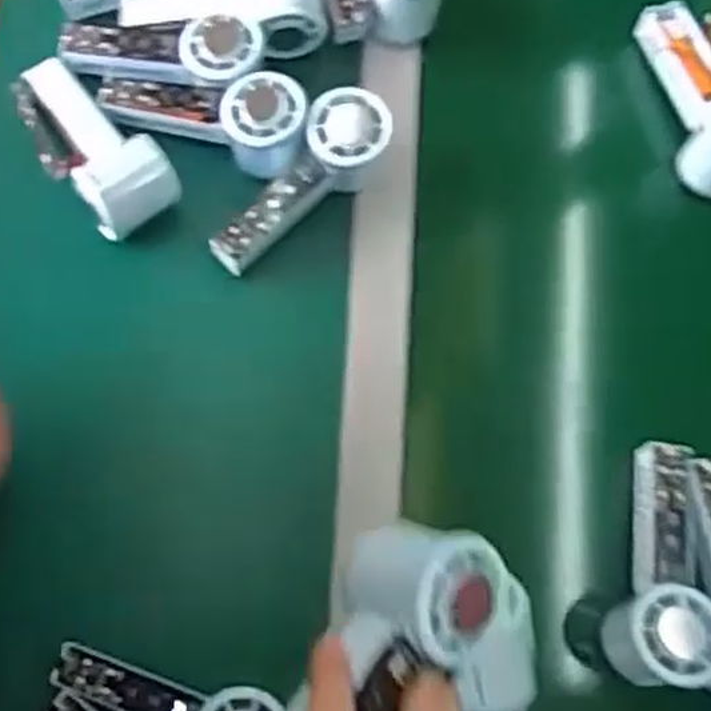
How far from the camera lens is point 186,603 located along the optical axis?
27.38 inches

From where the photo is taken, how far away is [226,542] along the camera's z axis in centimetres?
71.7

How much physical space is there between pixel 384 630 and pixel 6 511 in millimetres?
415

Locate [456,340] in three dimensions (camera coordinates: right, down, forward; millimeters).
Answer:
(117, -17, 1116)

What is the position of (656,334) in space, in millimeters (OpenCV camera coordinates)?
(337, -23, 1094)

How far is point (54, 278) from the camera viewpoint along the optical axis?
719 millimetres

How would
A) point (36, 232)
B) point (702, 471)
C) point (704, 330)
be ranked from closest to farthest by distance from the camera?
point (702, 471) → point (36, 232) → point (704, 330)

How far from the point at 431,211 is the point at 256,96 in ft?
1.796

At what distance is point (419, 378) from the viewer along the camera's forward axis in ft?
3.648

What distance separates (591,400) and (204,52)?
2.115 feet

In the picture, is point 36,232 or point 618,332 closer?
point 36,232

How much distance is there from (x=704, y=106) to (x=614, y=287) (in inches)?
17.17

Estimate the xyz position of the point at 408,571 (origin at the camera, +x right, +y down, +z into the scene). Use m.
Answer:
(0.023, 0.099, 0.423)

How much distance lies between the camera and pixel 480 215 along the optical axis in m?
1.141

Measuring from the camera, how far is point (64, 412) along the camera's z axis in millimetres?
728

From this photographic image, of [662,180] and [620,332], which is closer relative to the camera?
[662,180]

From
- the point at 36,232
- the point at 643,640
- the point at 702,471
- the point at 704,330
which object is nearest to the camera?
the point at 643,640

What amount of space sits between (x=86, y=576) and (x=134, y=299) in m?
0.226

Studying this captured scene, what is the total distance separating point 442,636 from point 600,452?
0.695 meters

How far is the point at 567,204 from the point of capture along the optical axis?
1132 mm

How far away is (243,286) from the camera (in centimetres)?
72.2

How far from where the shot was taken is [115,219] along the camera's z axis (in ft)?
2.057

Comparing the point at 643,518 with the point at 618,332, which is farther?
the point at 618,332
